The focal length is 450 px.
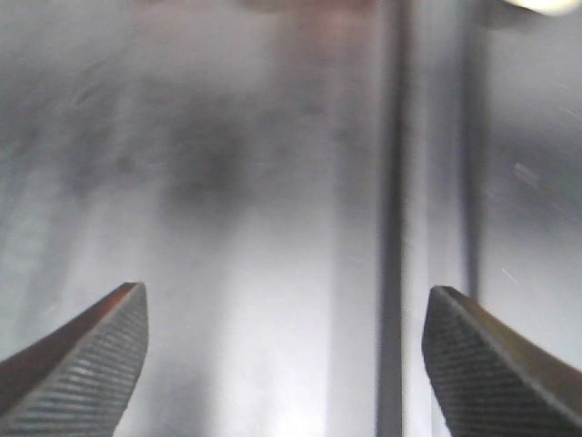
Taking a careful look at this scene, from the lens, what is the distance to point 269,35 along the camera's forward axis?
19.93 inches

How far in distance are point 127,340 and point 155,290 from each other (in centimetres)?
33.6

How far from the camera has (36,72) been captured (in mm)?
465

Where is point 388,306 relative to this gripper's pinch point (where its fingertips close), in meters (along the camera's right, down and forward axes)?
(0.089, 0.067, 0.302)

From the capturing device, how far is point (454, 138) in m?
0.452

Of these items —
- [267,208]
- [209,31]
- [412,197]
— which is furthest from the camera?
[209,31]

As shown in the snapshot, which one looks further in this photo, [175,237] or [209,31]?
[209,31]

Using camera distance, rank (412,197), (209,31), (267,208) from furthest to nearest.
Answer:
(209,31)
(267,208)
(412,197)

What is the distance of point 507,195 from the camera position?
487mm

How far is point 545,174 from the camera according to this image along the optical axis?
19.60 inches

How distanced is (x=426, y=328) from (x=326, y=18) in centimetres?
46.3

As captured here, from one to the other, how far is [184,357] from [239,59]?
0.310 metres

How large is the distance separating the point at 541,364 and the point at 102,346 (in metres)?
0.084

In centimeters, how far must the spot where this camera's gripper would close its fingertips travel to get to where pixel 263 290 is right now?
32.1

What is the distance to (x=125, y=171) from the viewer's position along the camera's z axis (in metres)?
0.449

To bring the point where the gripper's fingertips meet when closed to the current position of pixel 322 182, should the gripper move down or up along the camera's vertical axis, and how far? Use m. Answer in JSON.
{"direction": "up", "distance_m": 0.050}

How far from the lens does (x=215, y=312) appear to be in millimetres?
425

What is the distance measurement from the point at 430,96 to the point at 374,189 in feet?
0.355

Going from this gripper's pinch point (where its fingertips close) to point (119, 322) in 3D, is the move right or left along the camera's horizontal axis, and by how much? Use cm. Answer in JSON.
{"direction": "left", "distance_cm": 3.8}

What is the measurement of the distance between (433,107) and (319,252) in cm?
17.4

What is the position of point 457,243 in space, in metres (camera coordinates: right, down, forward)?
(0.155, 0.039, 0.426)

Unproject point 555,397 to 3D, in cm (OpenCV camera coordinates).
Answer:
(4.1, 3.0, 7.1)

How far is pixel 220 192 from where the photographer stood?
1.493 ft

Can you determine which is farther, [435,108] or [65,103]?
[65,103]

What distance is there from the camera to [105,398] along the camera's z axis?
0.095 meters

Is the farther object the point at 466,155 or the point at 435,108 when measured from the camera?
the point at 466,155

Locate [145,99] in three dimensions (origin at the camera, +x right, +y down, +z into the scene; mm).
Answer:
(-152, -106, 471)
